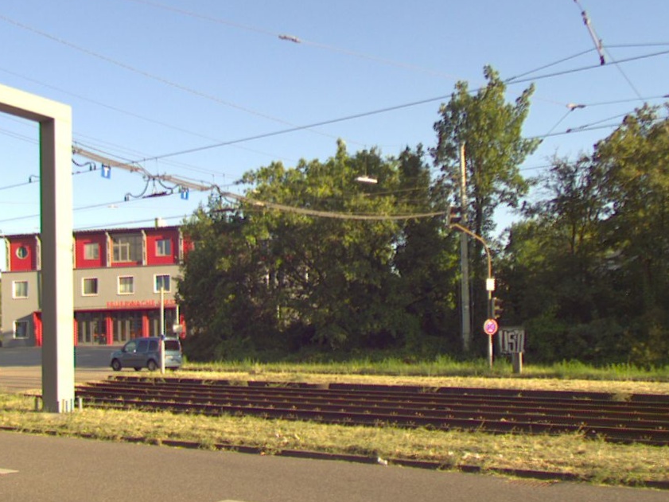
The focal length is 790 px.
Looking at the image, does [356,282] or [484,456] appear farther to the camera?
[356,282]

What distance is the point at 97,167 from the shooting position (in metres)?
20.4

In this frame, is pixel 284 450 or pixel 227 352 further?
pixel 227 352

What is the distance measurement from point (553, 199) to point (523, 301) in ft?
20.5

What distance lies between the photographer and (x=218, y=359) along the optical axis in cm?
4499

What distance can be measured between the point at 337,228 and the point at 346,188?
7.53 ft

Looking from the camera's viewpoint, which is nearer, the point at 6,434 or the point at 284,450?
the point at 284,450

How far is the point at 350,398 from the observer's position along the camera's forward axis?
20725 mm

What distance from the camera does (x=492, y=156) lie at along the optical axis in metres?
42.7

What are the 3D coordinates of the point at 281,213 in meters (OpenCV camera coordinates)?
(-3.30, -2.22, 49.04)

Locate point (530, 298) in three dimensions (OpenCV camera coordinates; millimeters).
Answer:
(10493, 2585, 44781)

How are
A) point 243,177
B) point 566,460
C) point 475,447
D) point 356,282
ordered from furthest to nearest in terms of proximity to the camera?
1. point 243,177
2. point 356,282
3. point 475,447
4. point 566,460

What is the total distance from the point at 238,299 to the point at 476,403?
29.6 metres

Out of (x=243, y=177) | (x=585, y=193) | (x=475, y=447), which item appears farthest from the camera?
(x=243, y=177)

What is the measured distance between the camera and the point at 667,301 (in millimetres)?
39574

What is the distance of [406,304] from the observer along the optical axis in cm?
4225

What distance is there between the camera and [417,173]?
45357mm

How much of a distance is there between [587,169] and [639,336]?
8.88 meters

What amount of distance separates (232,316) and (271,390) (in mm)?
22435

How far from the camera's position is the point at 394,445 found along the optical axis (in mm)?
10225

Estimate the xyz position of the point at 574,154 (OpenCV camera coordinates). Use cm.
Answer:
(1119, -431, 3980)

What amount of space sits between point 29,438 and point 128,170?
10794mm

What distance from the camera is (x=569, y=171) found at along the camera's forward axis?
131ft
